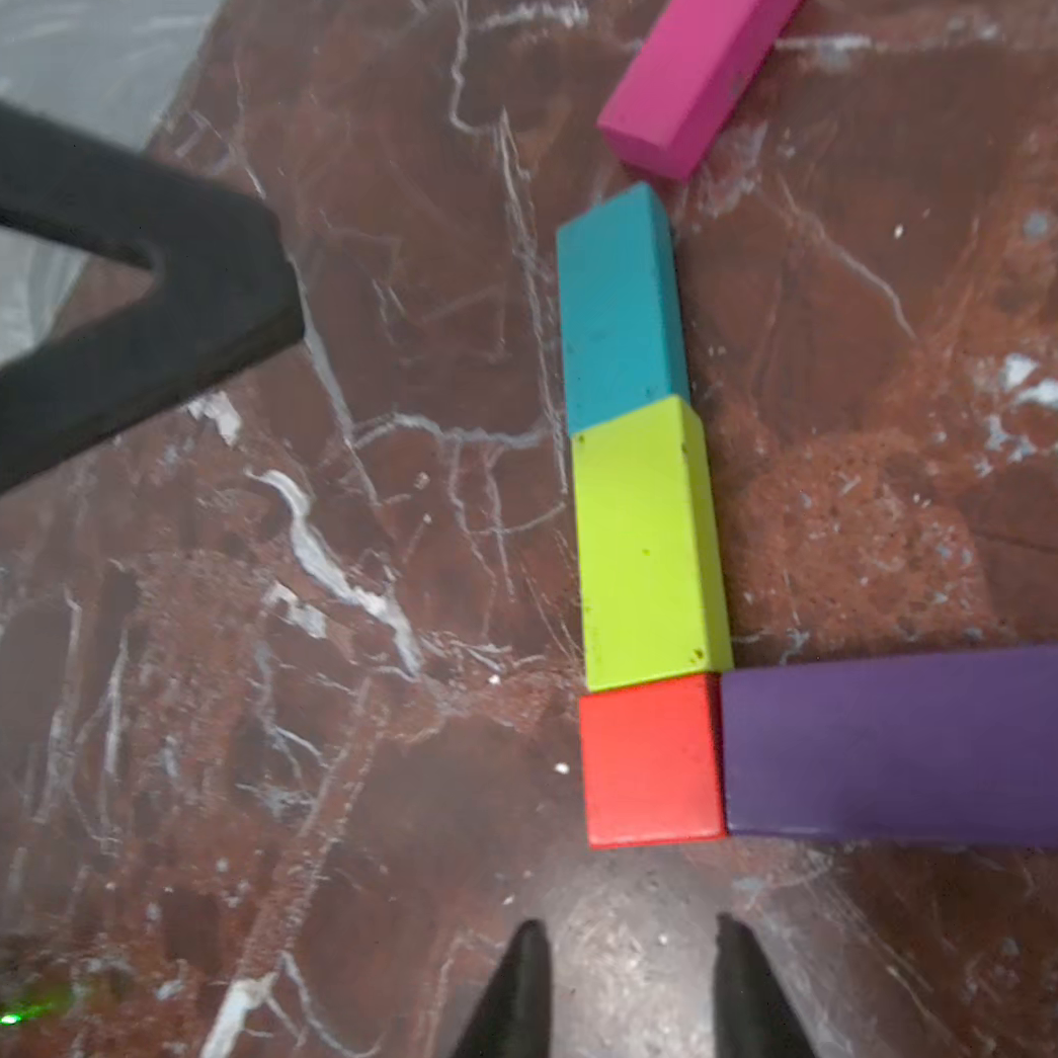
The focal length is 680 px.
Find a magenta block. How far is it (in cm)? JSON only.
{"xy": [673, 97], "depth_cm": 17.9}
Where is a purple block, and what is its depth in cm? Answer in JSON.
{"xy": [929, 747], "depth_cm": 11.5}
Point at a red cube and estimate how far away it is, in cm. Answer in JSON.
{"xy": [653, 786], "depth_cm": 13.7}
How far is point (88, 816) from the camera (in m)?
0.262
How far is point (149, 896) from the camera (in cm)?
23.3
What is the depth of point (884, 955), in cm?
12.4
